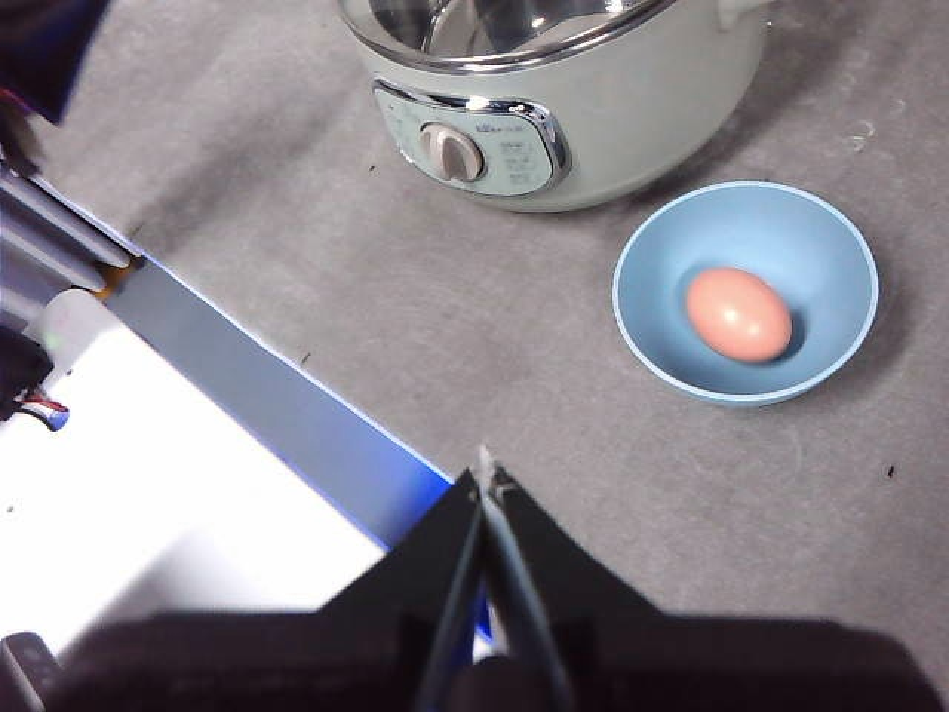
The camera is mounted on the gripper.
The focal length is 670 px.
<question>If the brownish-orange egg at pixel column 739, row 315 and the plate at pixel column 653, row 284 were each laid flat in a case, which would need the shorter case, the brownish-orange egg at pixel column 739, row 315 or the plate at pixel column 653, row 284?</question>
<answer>the brownish-orange egg</answer>
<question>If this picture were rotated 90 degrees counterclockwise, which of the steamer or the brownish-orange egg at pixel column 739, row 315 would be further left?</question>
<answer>the steamer</answer>
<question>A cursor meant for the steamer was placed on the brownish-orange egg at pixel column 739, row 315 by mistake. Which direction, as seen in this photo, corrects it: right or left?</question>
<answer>left</answer>
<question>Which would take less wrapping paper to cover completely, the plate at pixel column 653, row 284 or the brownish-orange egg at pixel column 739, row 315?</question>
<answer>the brownish-orange egg</answer>
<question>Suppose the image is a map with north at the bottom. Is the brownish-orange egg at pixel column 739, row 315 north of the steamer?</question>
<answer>yes</answer>
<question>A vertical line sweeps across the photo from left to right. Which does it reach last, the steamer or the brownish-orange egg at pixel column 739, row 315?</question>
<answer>the brownish-orange egg</answer>
